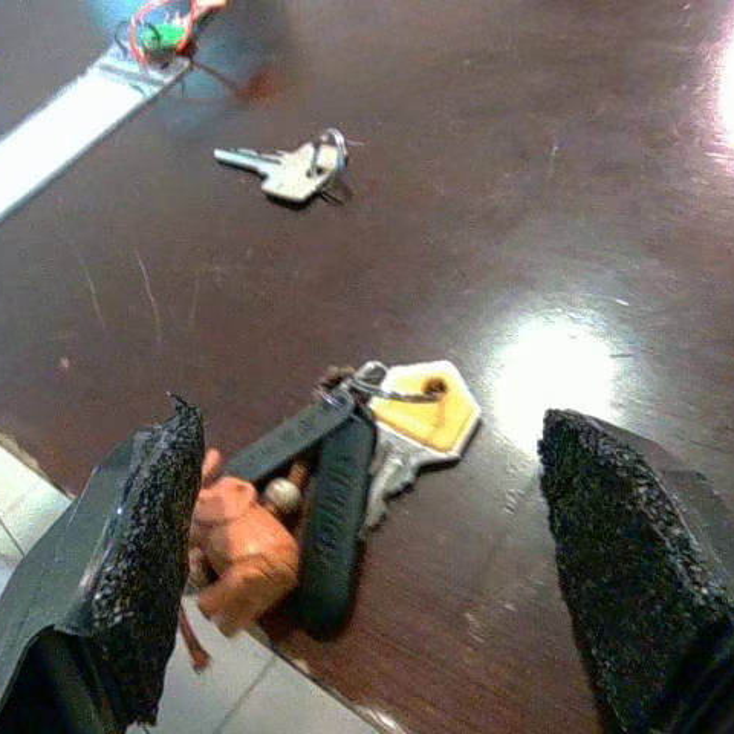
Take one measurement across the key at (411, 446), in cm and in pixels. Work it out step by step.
Physical span ≈ 1.8 cm
Endpoints: (377, 445), (464, 449)
Span in the image = √((464 − 377)² + (449 − 445)²) = 87 px
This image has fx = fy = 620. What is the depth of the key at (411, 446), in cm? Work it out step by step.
Depth = focal length × physical span ÷ span in the image = 620 × 1.8 ÷ 87 = 12.8 cm
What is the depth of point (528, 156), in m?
0.169
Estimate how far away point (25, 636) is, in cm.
6.5
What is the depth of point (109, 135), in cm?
25.0
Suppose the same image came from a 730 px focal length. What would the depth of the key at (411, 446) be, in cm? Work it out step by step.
Depth = focal length × physical span ÷ span in the image = 730 × 1.8 ÷ 87 = 15.1 cm
